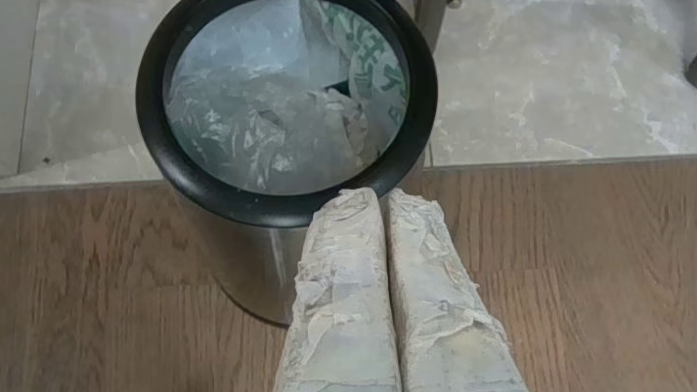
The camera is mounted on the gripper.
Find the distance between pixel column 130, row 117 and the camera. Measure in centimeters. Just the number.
79.8
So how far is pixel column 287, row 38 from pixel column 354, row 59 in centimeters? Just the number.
5.4
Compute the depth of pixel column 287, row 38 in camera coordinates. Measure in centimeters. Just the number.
50.1
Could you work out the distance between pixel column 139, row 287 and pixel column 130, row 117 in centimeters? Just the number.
22.4
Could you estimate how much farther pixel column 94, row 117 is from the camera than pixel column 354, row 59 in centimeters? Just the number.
29.2
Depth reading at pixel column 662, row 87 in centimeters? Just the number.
81.2
